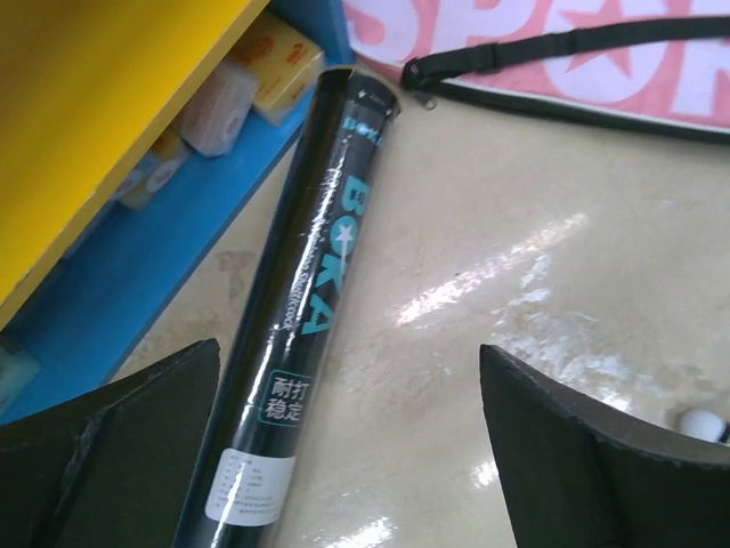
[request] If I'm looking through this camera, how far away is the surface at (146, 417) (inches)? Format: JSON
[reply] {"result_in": 3.9}
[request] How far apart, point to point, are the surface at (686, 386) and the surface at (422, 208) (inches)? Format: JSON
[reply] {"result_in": 9.4}
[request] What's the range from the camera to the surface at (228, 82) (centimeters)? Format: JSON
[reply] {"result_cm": 32.4}
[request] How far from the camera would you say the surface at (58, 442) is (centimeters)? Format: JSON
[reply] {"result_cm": 7.1}
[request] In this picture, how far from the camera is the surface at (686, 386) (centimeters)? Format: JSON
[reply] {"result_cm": 32.5}
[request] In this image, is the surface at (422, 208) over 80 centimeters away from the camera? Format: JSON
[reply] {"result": false}
